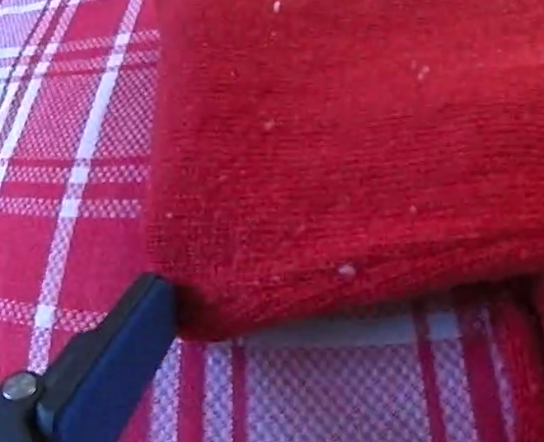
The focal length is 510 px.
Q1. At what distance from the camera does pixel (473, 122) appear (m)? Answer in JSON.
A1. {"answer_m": 0.118}

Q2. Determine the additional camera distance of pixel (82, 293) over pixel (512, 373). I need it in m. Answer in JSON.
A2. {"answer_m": 0.037}

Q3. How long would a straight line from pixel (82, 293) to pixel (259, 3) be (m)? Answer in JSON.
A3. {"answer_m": 0.110}

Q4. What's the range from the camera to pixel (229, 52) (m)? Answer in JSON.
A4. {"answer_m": 0.151}

